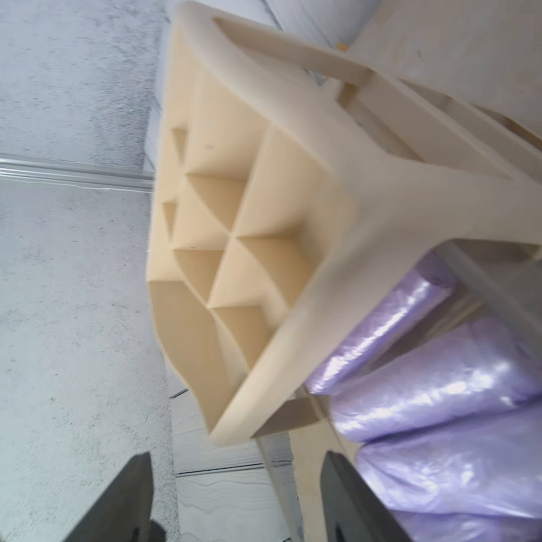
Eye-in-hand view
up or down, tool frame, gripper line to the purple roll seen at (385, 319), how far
Up: 0.002 m
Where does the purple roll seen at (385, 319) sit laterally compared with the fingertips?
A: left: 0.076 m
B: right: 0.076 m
B
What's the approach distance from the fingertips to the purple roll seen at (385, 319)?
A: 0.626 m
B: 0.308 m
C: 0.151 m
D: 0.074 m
D
